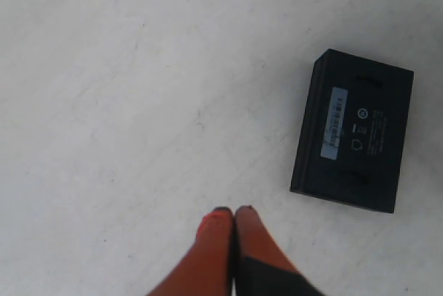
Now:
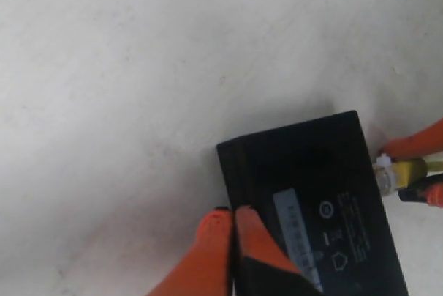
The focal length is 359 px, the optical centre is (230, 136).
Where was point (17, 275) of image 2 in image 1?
[183, 110]
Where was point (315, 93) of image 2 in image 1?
[376, 52]
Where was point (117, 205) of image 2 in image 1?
[235, 90]
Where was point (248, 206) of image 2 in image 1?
on the gripper
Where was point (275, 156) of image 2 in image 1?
[329, 74]
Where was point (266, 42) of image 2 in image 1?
[345, 14]
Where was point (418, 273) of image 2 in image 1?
[437, 196]
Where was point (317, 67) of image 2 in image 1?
[382, 35]
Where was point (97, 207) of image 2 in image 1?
[225, 88]
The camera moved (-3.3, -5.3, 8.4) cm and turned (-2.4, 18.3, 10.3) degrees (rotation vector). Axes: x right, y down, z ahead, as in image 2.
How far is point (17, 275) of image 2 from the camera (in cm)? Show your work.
Same point in image 1: (183, 110)
Lens distortion: small
With the camera's turn undone = (183, 110) rotated by (2.4, -18.3, -10.3) degrees = (51, 112)
Disparity in y = 112 - 275 = -163 px
Pixels from centre = 112 - 136 = -24 px
Depth = (focal length * move down - pixels from centre * move ahead) / disparity = (359 * (-5.3) - (-24) * 8.4) / (-163) = (-1902.7 - (-201.6)) / (-163) = -1701.1 / (-163) = 10.4 cm
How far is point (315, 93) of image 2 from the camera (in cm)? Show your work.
Same point in image 1: (376, 52)
Lens distortion: small
With the camera's turn undone = (376, 52) rotated by (2.4, -18.3, -10.3) degrees = (238, 29)
Disparity in x = 238 - 315 = -77 px
Pixels from centre = 238 - 230 = 8 px
Depth = (focal length * move right - pixels from centre * move ahead) / disparity = (359 * (-3.3) - 8 * 8.4) / (-77) = (-1184.7 - 67.2) / (-77) = -1251.9 / (-77) = 16.3 cm
